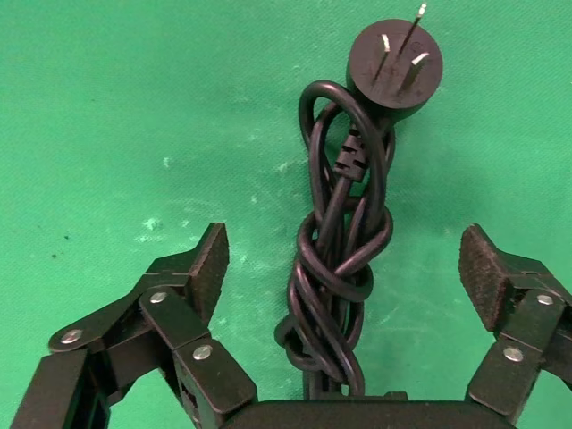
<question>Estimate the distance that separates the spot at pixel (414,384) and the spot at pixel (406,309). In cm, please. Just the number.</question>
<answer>4.3</answer>
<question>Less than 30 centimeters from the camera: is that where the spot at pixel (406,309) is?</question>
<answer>yes</answer>
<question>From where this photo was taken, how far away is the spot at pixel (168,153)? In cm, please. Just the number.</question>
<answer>19.0</answer>
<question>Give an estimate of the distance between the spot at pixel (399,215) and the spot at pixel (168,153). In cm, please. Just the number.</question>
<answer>11.5</answer>
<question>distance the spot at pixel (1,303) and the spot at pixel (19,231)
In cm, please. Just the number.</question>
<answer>3.9</answer>
